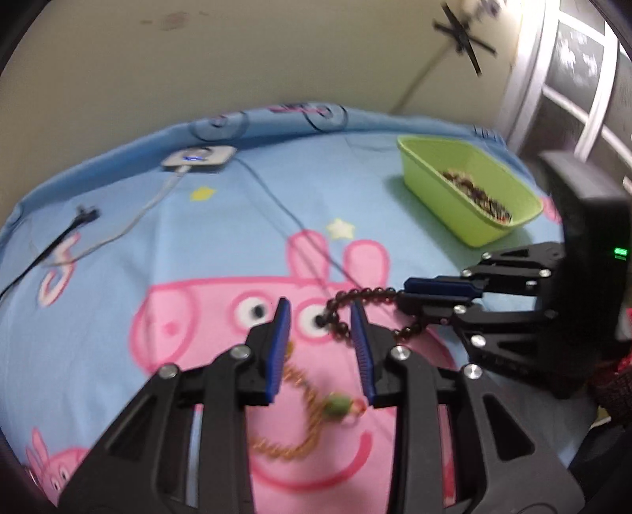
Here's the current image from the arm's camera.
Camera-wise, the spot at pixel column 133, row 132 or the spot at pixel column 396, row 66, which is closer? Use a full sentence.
Of the spot at pixel column 396, row 66 and the spot at pixel column 133, row 132, the one nearer the lens is the spot at pixel column 133, row 132.
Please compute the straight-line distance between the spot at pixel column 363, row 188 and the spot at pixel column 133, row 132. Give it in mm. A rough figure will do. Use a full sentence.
The estimated distance from the spot at pixel column 133, row 132 to the spot at pixel column 363, row 188 is 333 mm.
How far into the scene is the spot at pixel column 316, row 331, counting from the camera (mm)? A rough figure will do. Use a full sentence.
From the viewpoint of this photo, the spot at pixel column 316, row 331 is 158 mm away.
